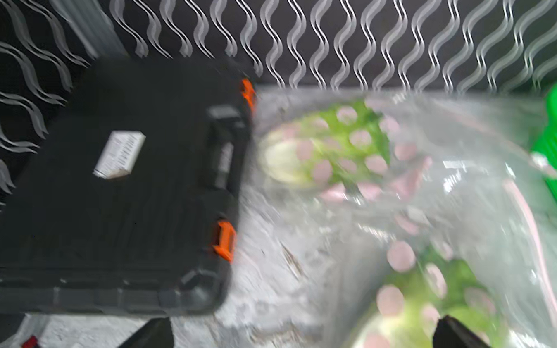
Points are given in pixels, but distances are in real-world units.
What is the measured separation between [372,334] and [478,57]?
47.8cm

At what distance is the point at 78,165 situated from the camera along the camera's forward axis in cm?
37.4

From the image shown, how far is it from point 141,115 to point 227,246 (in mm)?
220

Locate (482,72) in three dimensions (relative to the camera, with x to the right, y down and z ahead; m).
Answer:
(0.377, -0.175, 0.480)

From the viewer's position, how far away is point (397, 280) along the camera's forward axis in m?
0.249

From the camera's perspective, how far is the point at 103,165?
37.1 cm

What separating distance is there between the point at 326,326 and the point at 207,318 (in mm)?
141

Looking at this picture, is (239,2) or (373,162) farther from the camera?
(239,2)

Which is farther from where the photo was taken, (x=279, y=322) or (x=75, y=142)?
(x=75, y=142)

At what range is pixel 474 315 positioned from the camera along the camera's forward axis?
0.713 ft

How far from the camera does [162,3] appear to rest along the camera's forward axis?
1.515 ft

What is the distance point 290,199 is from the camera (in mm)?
407

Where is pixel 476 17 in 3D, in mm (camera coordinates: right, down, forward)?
(312, -231, 410)

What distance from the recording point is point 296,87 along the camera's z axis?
1.803ft

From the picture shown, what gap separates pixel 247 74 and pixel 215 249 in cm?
26.2

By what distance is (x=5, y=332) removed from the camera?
347 millimetres

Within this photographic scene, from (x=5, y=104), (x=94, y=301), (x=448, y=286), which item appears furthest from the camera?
(x=5, y=104)

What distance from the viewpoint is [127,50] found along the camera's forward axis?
531 mm

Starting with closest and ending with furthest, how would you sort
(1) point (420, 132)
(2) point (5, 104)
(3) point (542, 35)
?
(1) point (420, 132) < (2) point (5, 104) < (3) point (542, 35)

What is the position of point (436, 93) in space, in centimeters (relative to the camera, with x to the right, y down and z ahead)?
(30.4, -14.5, 50.8)

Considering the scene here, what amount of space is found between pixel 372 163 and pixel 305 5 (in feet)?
0.869

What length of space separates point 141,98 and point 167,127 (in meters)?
0.076
